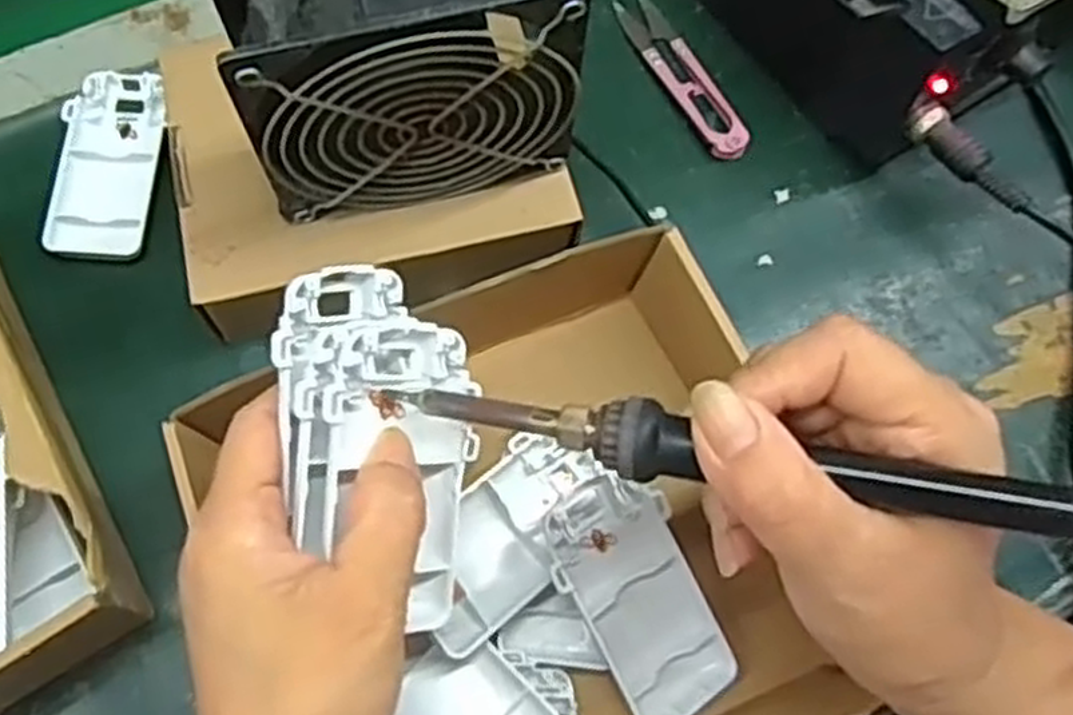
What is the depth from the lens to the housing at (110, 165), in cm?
46.8
